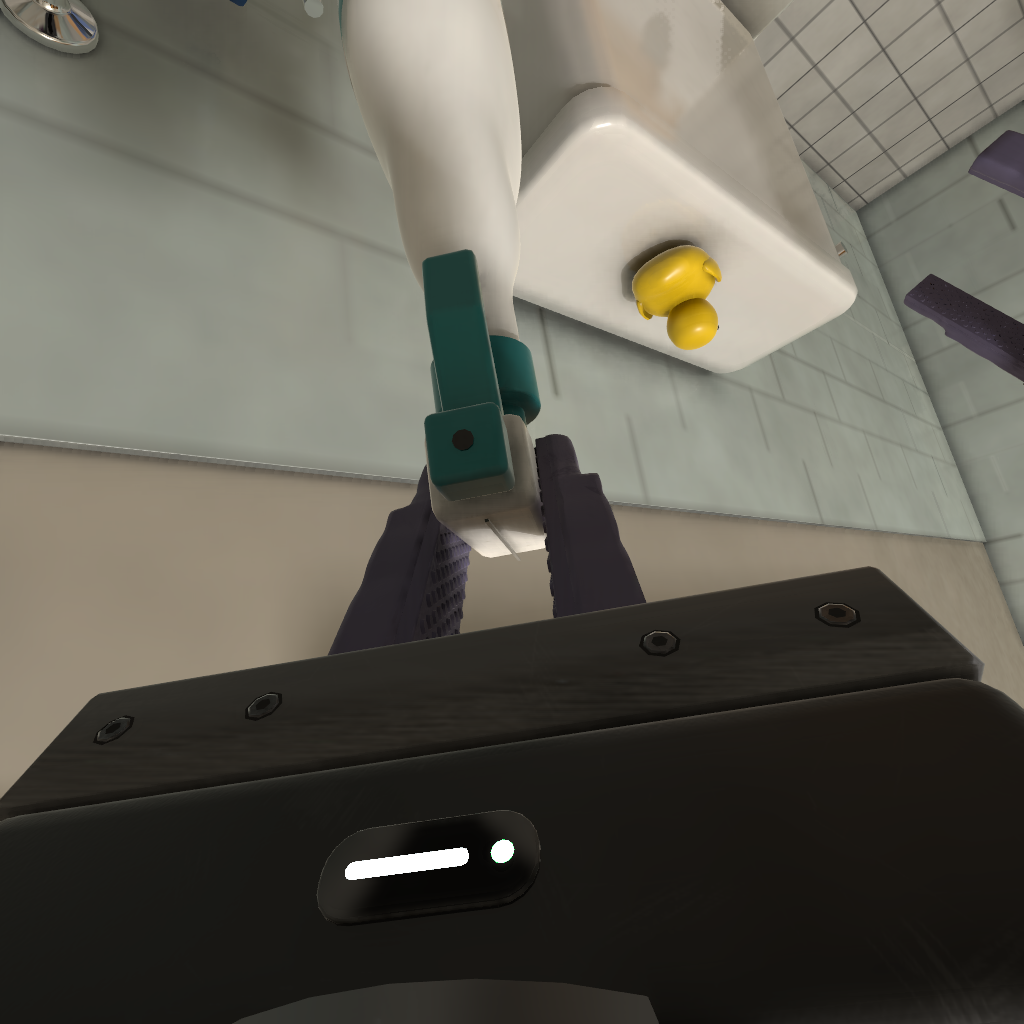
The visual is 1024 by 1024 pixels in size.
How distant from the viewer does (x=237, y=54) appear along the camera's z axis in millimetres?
425

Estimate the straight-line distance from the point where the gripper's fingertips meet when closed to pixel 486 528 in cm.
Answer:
4.8

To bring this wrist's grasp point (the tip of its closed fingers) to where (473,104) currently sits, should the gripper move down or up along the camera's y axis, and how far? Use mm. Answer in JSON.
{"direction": "up", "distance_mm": 113}

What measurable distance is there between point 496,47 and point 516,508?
0.513ft

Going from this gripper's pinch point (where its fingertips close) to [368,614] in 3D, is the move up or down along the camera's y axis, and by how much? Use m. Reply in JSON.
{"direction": "down", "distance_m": 0.030}

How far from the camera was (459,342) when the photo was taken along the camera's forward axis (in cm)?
13.3

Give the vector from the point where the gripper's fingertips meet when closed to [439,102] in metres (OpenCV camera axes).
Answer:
(-0.019, -0.111, -0.017)

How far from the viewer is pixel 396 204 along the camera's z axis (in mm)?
184

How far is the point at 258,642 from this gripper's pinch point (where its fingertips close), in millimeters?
207

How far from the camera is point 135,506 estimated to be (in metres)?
0.298

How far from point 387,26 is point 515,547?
15.8 centimetres

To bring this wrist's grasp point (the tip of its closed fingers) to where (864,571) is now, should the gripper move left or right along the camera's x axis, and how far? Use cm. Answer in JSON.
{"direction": "right", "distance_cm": 4.8}

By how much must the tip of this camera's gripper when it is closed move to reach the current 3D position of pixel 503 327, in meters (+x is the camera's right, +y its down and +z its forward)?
(0.000, -0.046, -0.012)

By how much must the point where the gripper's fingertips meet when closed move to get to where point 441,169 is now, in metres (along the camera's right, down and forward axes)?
(-0.019, -0.094, -0.014)

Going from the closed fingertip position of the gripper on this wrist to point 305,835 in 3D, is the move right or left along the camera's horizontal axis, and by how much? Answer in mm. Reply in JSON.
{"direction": "left", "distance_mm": 17}

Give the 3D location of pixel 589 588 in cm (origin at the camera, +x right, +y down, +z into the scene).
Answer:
(1.4, 1.3, 9.8)

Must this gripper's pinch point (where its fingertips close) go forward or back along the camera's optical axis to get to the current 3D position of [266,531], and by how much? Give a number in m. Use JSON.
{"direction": "forward", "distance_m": 0.150}

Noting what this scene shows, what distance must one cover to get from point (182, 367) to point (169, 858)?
33.8cm

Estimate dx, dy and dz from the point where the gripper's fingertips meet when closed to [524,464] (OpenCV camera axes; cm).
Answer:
(0.6, 0.0, -6.0)

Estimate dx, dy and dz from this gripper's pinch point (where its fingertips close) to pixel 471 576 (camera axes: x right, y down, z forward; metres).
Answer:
(-0.027, 0.058, 0.231)
